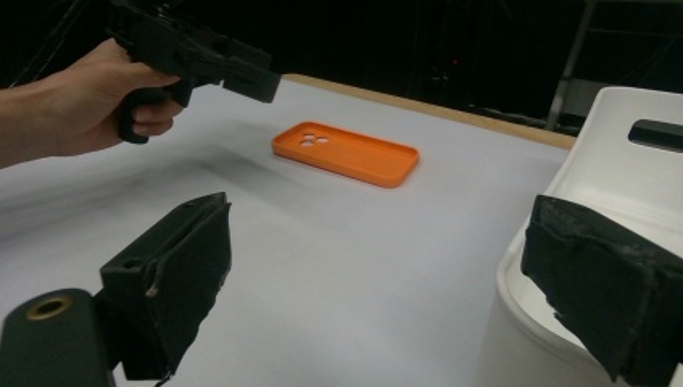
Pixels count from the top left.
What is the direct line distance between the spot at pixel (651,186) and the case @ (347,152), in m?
0.271 meters.
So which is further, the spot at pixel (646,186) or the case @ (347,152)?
The case @ (347,152).
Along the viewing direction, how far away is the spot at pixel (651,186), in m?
0.283 meters.
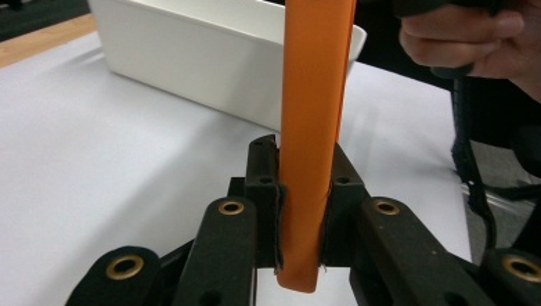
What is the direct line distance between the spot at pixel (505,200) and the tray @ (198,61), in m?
1.290 meters.
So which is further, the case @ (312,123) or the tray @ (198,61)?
The tray.
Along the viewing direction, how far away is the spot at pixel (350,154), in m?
0.308 meters.
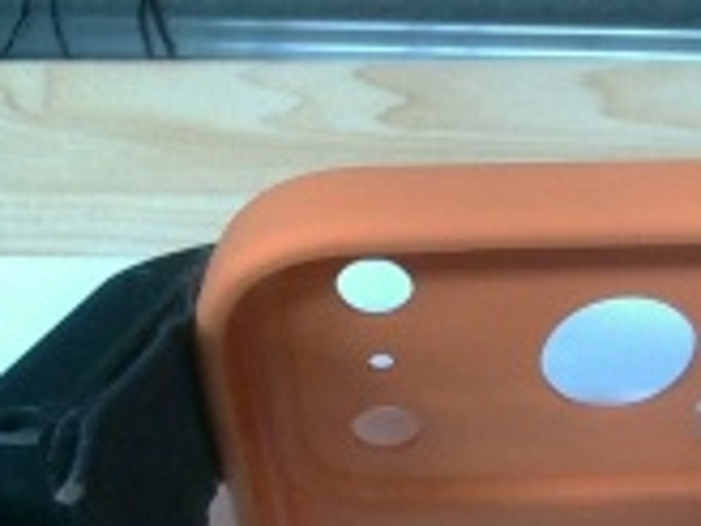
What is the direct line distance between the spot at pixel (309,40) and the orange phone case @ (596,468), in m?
1.201 meters.
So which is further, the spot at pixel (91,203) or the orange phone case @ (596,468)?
The spot at pixel (91,203).
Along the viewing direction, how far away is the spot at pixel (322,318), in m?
0.087 meters.
